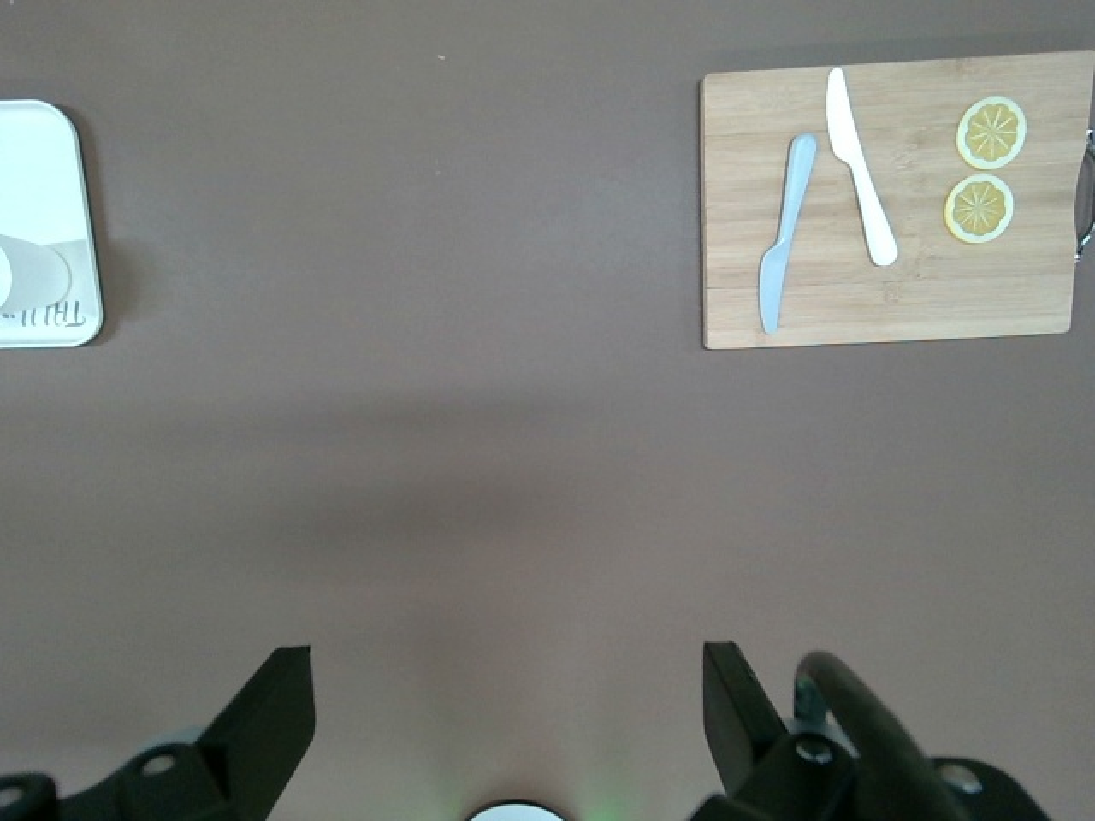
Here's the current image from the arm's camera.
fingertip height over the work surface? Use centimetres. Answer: Around 47.4 centimeters
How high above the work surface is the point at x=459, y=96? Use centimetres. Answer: Around 0.0 centimeters
